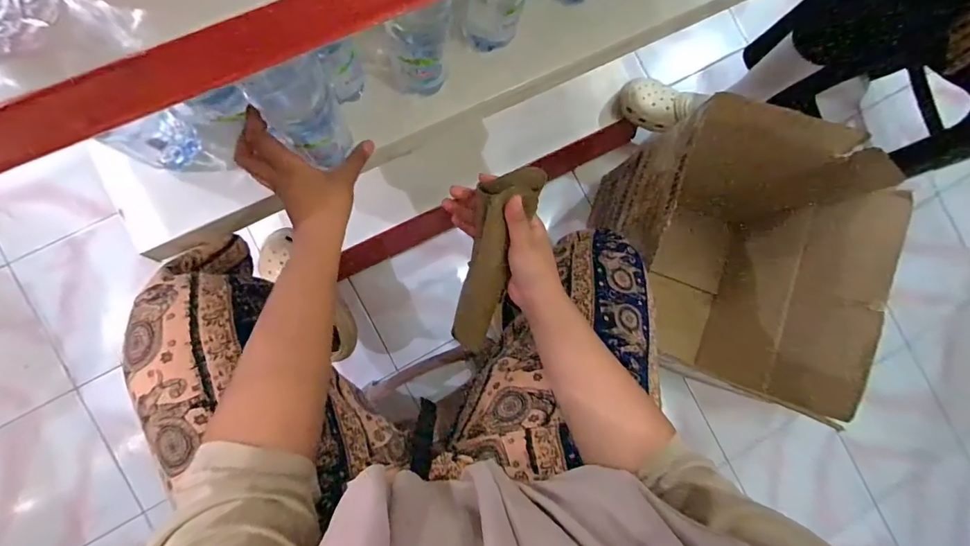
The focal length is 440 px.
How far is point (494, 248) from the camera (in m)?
0.459
